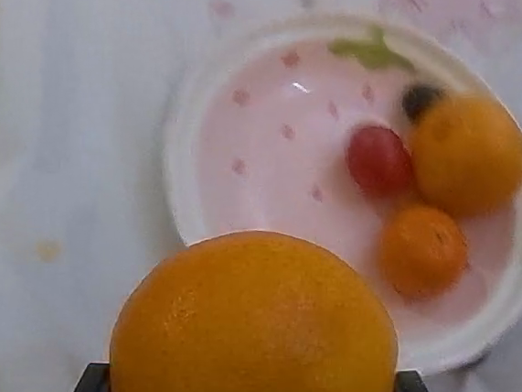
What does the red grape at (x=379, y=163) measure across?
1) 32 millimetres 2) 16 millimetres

1

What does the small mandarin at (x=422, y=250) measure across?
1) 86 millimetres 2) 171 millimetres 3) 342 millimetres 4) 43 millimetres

4

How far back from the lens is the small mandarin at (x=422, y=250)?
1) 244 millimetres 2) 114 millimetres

1

